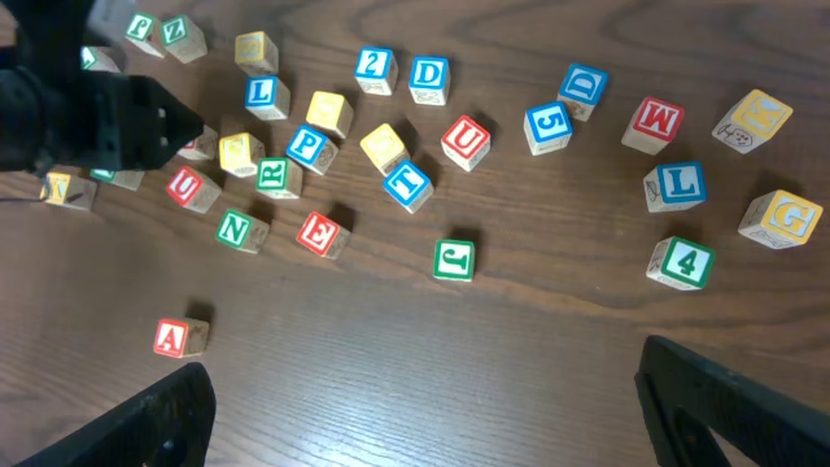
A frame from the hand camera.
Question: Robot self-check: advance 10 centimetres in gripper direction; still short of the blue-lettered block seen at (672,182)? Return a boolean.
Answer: True

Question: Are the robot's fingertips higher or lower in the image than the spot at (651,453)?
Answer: Higher

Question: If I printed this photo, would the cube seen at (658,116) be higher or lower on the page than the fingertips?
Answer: Higher

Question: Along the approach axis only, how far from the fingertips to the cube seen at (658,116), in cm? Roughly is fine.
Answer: ~26 centimetres

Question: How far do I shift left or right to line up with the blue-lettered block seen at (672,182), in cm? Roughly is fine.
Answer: Right by 19 centimetres

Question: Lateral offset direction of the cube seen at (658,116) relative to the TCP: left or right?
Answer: Right

